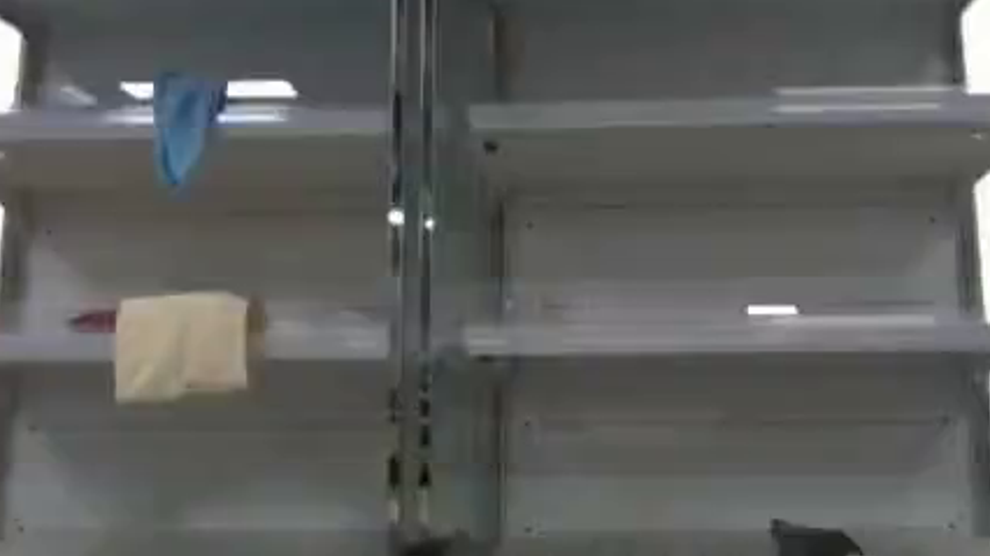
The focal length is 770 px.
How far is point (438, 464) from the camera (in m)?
1.021
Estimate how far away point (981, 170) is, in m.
1.400
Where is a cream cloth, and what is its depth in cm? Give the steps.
Location: (177, 333)
Opposite edges: (115, 347), (245, 347)
Apparent size = 245 - 115 = 130 px
Physical size ≈ 19.1 cm
Depth = focal length * physical size / apparent size = 770 * 19.1 / 130 = 113.1 cm
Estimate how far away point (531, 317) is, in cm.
150.6
